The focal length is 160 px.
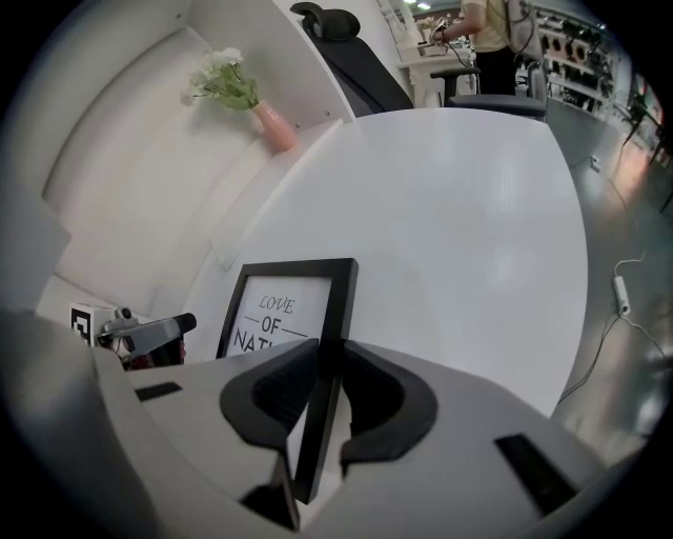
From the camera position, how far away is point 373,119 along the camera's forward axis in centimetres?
23.9

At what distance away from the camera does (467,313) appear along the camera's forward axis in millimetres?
78

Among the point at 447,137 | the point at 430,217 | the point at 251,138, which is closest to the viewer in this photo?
the point at 430,217

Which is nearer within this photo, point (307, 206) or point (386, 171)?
point (386, 171)

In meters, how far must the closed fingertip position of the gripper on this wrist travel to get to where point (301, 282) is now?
0.055

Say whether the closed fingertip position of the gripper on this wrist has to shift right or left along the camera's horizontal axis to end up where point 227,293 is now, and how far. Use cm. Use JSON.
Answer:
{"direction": "left", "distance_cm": 15.7}

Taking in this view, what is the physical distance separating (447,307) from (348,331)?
6.7cm

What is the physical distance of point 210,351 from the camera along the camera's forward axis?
0.185 m

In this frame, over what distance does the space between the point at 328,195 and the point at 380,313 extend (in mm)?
151

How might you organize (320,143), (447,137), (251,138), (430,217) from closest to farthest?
1. (430,217)
2. (447,137)
3. (320,143)
4. (251,138)

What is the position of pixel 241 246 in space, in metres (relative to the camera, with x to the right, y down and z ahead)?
(-0.159, -0.032, 0.247)

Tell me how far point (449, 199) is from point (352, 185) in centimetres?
10.5

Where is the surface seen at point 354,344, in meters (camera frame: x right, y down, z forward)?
(0.013, 0.051, 0.098)

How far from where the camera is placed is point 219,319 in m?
0.201

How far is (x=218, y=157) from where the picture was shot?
311 millimetres

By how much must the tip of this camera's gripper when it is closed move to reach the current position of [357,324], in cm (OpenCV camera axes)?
(2.2, -1.2, 0.2)

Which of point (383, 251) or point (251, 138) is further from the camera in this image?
point (251, 138)

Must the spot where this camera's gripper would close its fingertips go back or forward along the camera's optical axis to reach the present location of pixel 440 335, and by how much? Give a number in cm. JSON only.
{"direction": "back", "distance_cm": 2.5}

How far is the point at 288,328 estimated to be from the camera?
12.8 cm

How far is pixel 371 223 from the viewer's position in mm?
139

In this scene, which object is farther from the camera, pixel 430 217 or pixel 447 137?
pixel 447 137

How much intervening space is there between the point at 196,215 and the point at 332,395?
47.3 cm

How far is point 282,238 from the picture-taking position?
19.6cm

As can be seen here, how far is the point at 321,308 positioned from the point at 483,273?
118 millimetres

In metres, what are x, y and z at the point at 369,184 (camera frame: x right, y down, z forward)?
(0.037, -0.089, 0.162)

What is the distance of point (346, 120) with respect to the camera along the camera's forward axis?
282 millimetres

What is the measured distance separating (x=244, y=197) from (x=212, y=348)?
1.056ft
